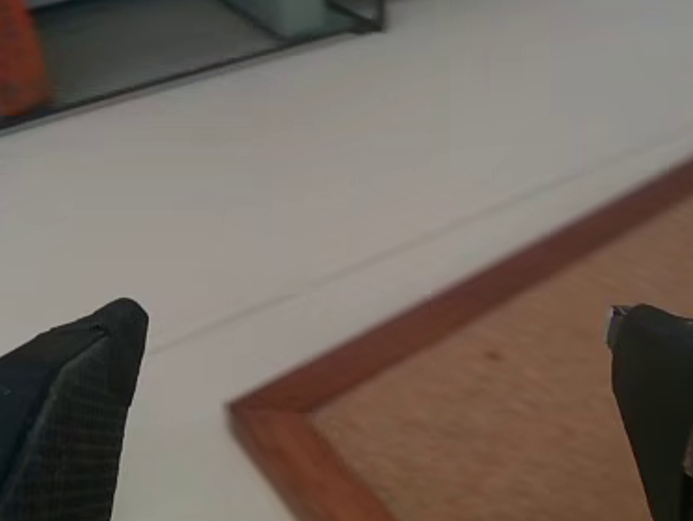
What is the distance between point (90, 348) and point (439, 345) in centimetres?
19.9

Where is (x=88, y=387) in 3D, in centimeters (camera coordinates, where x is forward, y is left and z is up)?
(7.8, 2.8, -1.4)

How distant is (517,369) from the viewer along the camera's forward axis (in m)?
0.26

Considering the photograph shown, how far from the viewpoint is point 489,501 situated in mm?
208

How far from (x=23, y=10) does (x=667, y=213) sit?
13.86 inches

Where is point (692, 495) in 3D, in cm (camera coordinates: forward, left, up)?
(7.9, -3.7, -2.5)

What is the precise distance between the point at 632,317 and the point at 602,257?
0.21 meters

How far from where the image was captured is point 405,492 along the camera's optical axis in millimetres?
213

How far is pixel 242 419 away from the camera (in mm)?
242

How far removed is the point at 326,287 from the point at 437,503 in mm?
111

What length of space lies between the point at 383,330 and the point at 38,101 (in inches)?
11.06

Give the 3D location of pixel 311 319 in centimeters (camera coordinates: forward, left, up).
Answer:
(28.2, 1.4, -2.3)

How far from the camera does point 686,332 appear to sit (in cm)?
8.7

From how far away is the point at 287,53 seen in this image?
49.7 centimetres

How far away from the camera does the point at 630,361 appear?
0.10 metres

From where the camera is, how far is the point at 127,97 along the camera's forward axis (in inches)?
17.94

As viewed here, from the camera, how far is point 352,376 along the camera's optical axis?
0.26 m
